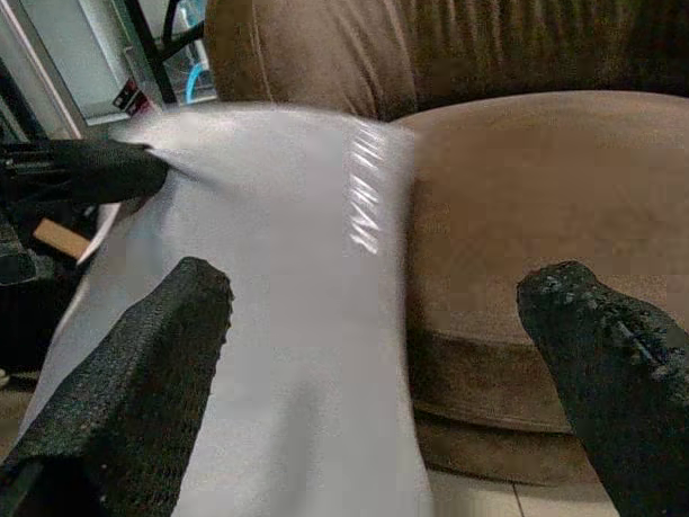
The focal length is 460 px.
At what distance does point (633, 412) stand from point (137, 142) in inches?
11.21

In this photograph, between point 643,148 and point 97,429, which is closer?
point 97,429

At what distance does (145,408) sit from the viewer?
6.6 cm

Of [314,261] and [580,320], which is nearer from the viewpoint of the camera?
[580,320]

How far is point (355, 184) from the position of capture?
0.287 metres

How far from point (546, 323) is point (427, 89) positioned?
0.763 metres

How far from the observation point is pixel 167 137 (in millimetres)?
291

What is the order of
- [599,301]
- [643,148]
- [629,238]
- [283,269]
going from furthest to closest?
[643,148] → [629,238] → [283,269] → [599,301]

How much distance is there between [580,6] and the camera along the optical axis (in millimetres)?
691

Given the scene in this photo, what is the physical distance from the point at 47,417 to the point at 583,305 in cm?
8.5

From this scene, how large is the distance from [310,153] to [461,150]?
31.6 centimetres

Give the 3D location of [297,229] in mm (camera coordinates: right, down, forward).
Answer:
(-28, -17, 268)

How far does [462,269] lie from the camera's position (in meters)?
0.430

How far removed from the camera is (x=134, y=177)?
0.255 m

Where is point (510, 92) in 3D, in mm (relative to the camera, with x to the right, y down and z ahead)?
(281, -281, 776)

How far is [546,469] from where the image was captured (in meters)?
0.551

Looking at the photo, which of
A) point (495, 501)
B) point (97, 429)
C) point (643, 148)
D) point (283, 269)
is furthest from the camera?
point (495, 501)

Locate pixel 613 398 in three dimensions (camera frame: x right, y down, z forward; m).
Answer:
(0.044, 0.023, 0.075)

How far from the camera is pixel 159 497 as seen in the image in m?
0.067

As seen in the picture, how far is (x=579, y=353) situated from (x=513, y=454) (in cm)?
53.6

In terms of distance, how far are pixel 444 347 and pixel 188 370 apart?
38.3cm

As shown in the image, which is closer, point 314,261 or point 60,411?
point 60,411

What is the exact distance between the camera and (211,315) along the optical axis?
9.1 cm
